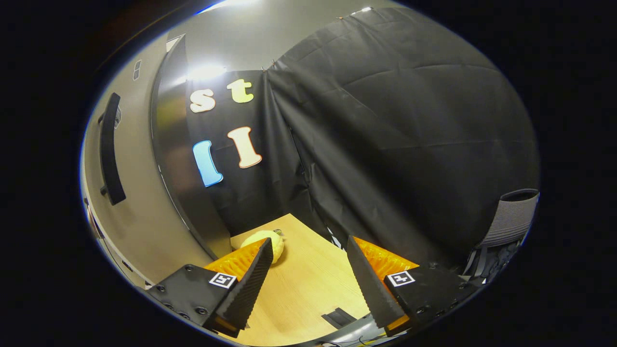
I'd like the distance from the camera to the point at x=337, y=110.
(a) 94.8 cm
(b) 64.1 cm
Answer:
(b)
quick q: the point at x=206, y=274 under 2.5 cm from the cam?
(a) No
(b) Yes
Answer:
(a)
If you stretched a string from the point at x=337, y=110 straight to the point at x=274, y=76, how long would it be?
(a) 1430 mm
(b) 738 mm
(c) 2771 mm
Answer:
(b)
